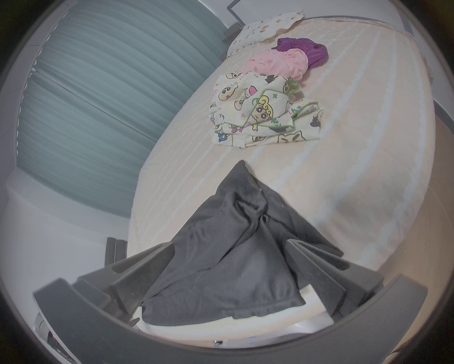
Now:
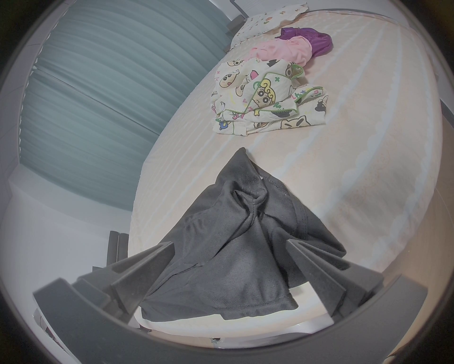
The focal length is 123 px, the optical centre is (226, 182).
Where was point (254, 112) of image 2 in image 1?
[252, 127]
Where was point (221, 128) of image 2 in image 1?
[220, 140]
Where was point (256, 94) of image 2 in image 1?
[255, 110]
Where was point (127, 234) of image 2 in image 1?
[125, 241]
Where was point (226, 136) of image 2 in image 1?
[225, 147]
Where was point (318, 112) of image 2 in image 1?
[313, 128]
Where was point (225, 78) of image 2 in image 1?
[224, 91]
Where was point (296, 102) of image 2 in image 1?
[293, 117]
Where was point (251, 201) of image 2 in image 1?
[253, 212]
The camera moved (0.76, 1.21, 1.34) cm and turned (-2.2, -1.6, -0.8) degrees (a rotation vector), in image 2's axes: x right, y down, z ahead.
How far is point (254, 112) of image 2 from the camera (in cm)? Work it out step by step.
Same point in image 1: (252, 127)
Lens distortion: too large to triangulate
Depth ≈ 19.6 cm
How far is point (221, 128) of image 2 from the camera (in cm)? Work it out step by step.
Same point in image 1: (220, 140)
Lens distortion: small
Corrected for the turn = (220, 140) rotated by (2.2, 1.6, 0.8) degrees = (224, 135)
Disparity in y = 135 − 128 = 7 px, too small to triangulate
Depth ≈ 27.6 cm
